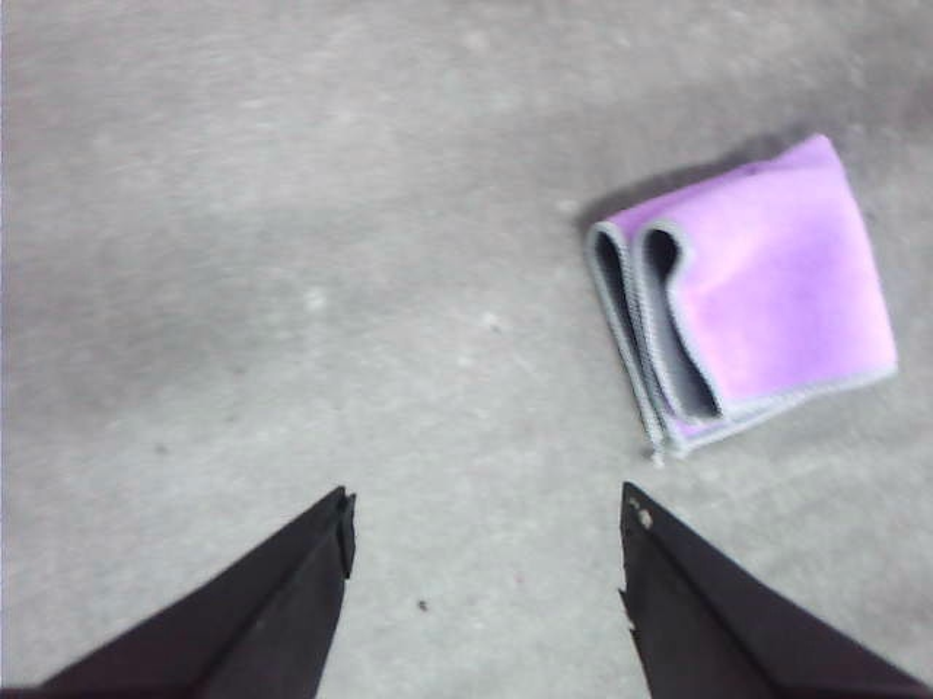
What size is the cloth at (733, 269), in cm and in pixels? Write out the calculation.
Real size ≈ 11.9 cm
Endpoints: (700, 182), (786, 408)
Apparent size = √((786 - 700)² + (408 - 182)²) = 242 px
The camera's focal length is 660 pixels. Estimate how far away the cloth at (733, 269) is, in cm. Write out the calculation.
Distance = focal length · real size / apparent size = 660 · 11.9 / 242 = 32.5 cm
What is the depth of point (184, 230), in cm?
27.9
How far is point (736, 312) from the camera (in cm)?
31.4
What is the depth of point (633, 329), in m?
0.316
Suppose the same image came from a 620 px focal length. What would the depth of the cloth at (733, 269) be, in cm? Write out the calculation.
Distance = focal length · real size / apparent size = 620 · 11.9 / 242 = 30.5 cm
